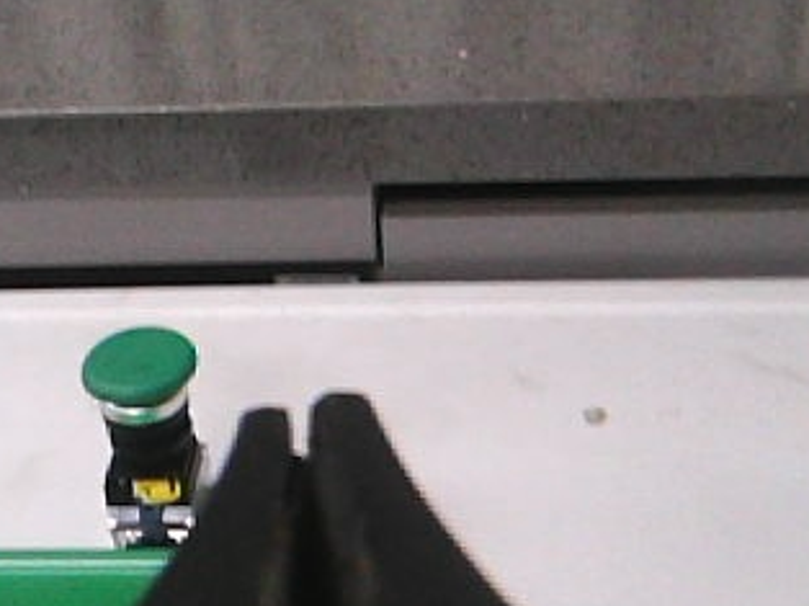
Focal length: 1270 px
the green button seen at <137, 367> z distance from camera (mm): 413
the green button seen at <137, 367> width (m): 0.036
